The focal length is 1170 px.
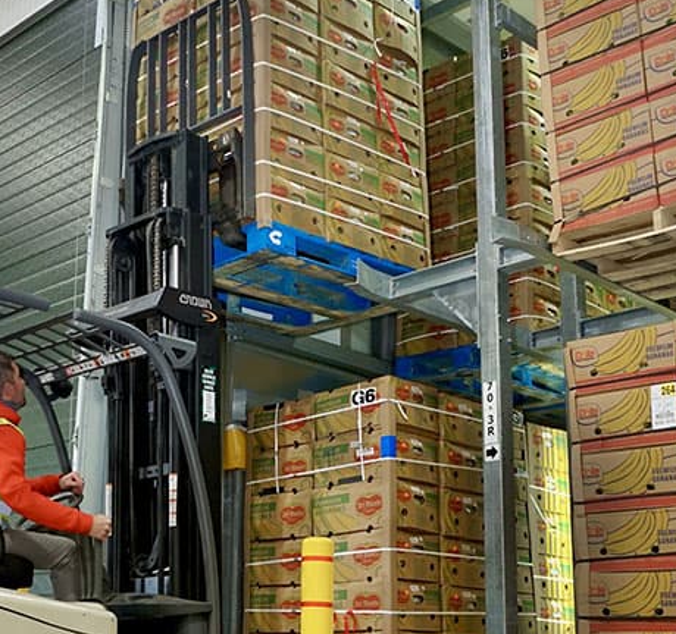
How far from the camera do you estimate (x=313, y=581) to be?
16.0 ft

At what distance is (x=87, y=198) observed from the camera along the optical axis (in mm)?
8485

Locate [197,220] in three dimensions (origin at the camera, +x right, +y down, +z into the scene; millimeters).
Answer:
(-728, -498, 6061)

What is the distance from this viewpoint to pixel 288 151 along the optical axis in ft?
22.2

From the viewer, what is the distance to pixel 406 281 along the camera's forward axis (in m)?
6.88

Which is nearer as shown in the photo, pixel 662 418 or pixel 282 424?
pixel 662 418

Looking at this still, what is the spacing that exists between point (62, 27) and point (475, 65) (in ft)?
13.4

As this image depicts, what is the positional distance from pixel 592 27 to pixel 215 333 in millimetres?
2449

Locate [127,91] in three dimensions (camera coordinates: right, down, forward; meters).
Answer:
(-1.42, -1.51, 7.85)

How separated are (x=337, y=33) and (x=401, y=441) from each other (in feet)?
8.51

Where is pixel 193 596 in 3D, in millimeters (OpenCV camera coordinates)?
(-662, 1284, 5286)

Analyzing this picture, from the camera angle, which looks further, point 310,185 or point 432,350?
point 432,350

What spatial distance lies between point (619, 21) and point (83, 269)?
414 centimetres

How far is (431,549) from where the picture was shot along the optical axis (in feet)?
22.1

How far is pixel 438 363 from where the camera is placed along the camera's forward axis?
8.57 meters

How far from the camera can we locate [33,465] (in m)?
8.19

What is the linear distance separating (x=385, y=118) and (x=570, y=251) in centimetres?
210

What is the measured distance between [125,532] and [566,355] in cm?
246

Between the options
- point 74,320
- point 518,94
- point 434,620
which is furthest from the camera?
point 518,94

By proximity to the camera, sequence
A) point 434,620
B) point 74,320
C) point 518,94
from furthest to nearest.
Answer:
1. point 518,94
2. point 434,620
3. point 74,320

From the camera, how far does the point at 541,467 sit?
775cm

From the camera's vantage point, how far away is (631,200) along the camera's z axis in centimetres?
565

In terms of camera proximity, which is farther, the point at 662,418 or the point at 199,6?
the point at 199,6
